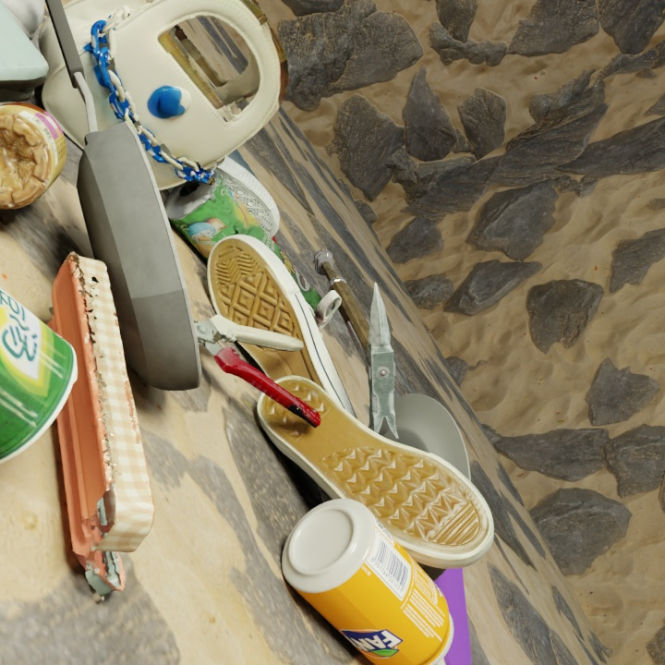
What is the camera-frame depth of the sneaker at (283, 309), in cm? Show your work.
Edge pixels: (233, 234), (352, 414)
Physical size parallel to the image plane ~ 21.7 cm
Size in pixels = sqrt((352 - 233)**2 + (414 - 234)**2) = 216 px
Focal length ~ 850 px
Depth = focal length * physical size / size in pixels = 850 * 21.7 / 216 = 85.4 cm
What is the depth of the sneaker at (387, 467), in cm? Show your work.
Edge pixels: (262, 394), (480, 557)
Physical size parallel to the image plane ~ 23.8 cm
Size in pixels = sqrt((480 - 262)**2 + (557 - 394)**2) = 272 px
Depth = focal length * physical size / size in pixels = 850 * 23.8 / 272 = 74.4 cm
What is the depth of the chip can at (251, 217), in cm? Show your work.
Edge pixels: (239, 166), (312, 306)
Physical size parallel to the image plane ~ 17.4 cm
Size in pixels = sqrt((312 - 239)**2 + (306 - 166)**2) = 158 px
Depth = focal length * physical size / size in pixels = 850 * 17.4 / 158 = 93.6 cm
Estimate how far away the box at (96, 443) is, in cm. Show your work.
Edge pixels: (77, 255), (121, 591)
Physical size parallel to the image plane ~ 17.8 cm
Size in pixels = sqrt((121 - 77)**2 + (591 - 255)**2) = 339 px
Depth = focal length * physical size / size in pixels = 850 * 17.8 / 339 = 44.6 cm
